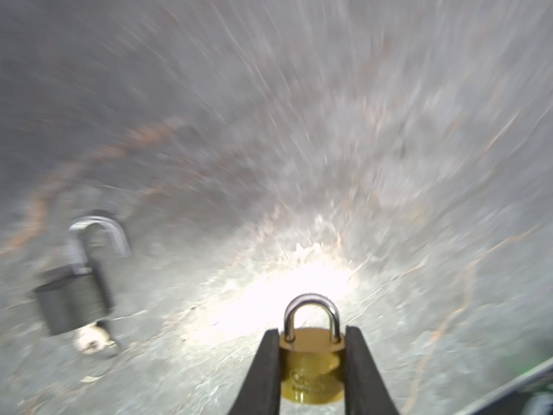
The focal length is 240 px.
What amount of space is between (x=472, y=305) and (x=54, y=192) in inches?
13.01

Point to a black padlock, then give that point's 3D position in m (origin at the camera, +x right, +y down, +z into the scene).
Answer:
[72,300], at (-0.118, 0.051, 0.160)

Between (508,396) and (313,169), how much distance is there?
29.4 cm

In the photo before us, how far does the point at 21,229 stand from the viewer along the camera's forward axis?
16.6cm

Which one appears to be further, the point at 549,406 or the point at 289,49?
the point at 549,406

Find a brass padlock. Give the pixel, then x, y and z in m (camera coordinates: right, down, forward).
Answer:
(311,364), at (0.011, 0.044, 0.073)

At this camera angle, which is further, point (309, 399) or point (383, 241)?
point (383, 241)

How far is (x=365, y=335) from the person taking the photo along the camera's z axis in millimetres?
197

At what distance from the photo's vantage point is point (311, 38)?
16.9cm

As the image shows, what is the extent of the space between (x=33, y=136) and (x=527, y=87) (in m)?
0.369

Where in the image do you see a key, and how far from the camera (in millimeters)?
[92,339], 175 millimeters

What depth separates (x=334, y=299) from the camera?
190 mm

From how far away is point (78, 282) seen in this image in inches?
6.33

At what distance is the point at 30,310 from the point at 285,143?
0.187 metres

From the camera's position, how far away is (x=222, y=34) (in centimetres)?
16.3

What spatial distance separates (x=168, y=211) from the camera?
0.172 metres

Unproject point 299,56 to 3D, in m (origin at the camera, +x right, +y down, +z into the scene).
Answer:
(0.017, -0.098, 0.169)

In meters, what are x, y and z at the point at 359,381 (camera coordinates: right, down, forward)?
(0.022, 0.043, 0.063)

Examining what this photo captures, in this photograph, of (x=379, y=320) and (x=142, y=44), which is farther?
(x=379, y=320)

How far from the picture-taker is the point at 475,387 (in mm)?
215
